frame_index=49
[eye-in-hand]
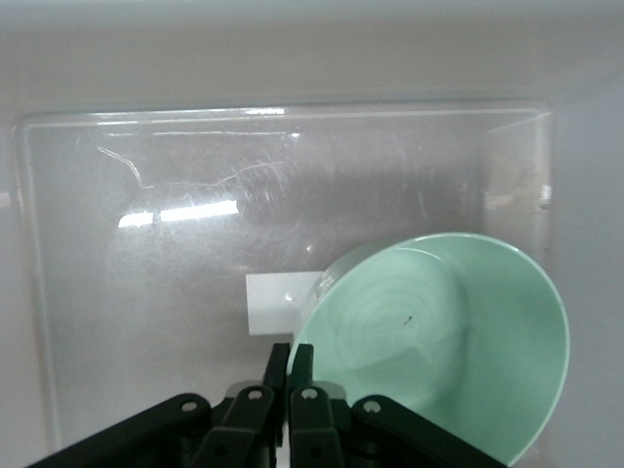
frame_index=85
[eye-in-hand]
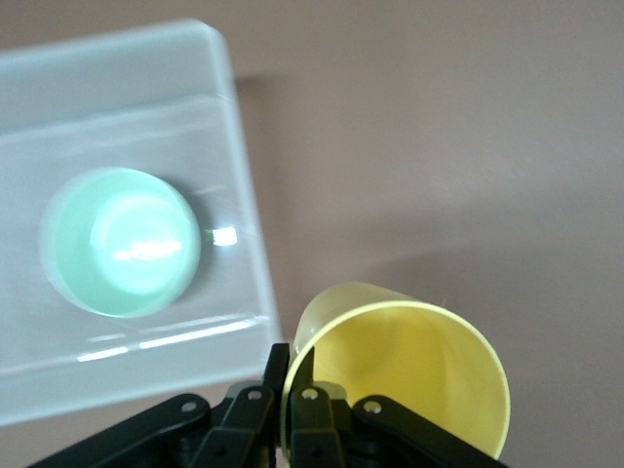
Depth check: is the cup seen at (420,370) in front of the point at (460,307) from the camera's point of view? yes
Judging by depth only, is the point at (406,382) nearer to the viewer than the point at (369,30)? yes
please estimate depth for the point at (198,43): about 26.7cm
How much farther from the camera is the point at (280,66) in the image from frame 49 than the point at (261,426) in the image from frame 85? 9.5cm
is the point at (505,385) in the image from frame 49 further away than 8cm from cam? yes
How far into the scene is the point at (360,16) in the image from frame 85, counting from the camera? about 35.4cm
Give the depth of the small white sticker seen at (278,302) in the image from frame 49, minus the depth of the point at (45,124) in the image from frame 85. -12.4cm
